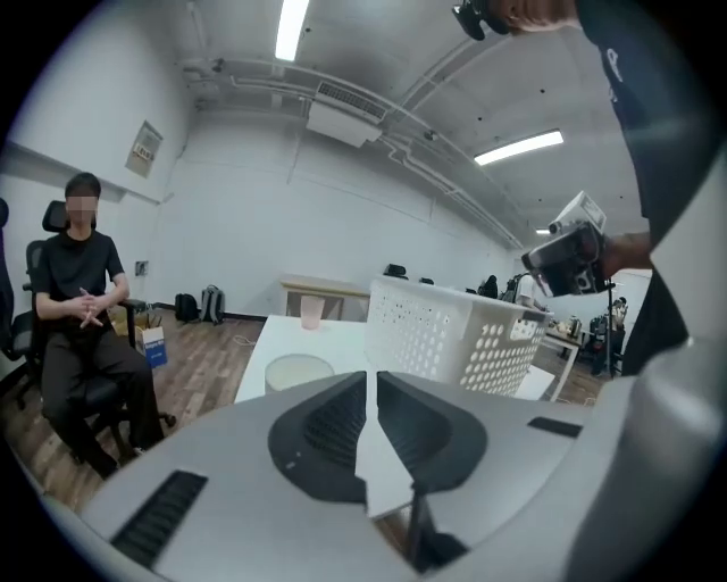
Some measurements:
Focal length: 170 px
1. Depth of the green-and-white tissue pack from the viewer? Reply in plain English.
This image doesn't seem to have a green-and-white tissue pack in it.
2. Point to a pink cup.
310,312
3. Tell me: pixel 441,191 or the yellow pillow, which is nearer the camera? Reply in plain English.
I can't find the yellow pillow in this picture.
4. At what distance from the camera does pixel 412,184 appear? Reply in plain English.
It's about 2.93 m away.
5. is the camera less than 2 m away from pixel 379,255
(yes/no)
No
